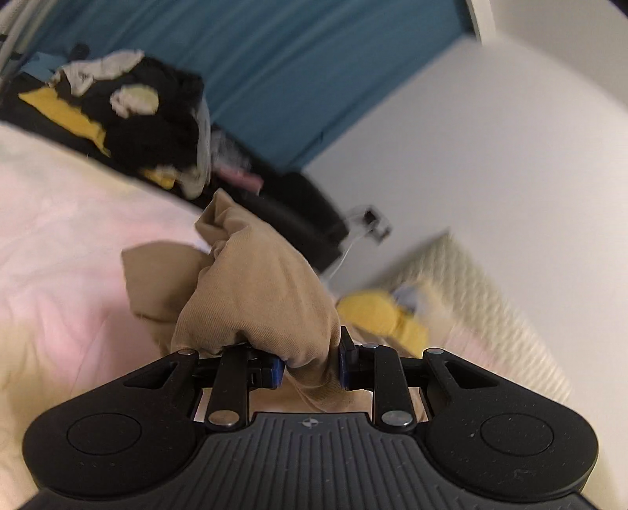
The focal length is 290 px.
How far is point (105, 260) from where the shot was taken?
0.269m

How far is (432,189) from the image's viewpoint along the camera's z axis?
4.330 feet

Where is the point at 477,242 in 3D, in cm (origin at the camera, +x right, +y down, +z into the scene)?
(73.7, -8.9, 114.0)

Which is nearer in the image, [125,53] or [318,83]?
[125,53]

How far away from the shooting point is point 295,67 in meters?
1.272

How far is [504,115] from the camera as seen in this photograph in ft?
3.842

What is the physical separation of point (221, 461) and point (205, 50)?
1.453 meters

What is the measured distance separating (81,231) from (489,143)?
160.0 cm

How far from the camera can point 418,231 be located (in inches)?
51.55

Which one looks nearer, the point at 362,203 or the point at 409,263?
the point at 409,263

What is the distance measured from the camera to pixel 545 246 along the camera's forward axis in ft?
3.113

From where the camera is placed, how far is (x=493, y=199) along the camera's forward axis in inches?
44.74

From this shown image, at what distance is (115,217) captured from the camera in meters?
0.316

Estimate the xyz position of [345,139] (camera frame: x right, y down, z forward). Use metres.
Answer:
(0.224, -0.773, 1.718)

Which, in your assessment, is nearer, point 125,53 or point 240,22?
point 125,53

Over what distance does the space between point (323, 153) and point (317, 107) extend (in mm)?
324

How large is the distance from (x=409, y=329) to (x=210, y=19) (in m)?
1.459

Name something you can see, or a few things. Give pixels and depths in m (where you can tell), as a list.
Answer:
- black case (298,215)
- bedspread (67,251): 0.227 m
- white wall (491,157): 1.180 m
